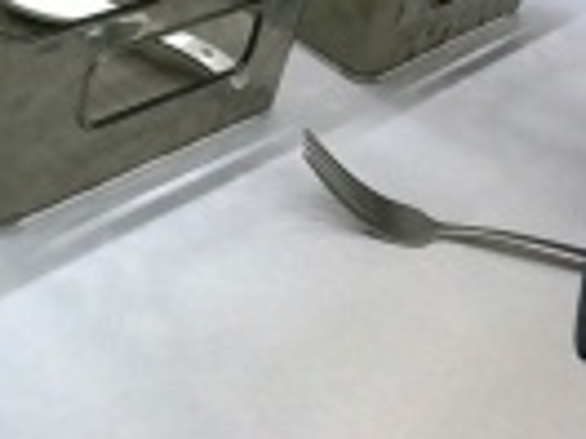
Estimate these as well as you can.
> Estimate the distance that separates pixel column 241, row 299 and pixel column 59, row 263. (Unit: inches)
2.4in
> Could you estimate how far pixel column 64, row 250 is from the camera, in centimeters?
31.4cm
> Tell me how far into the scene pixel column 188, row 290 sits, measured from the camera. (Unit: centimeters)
31.7cm
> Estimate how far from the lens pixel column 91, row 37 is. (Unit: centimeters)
28.4cm
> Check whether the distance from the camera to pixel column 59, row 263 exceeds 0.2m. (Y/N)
Y
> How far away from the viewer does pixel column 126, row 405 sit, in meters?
0.276m
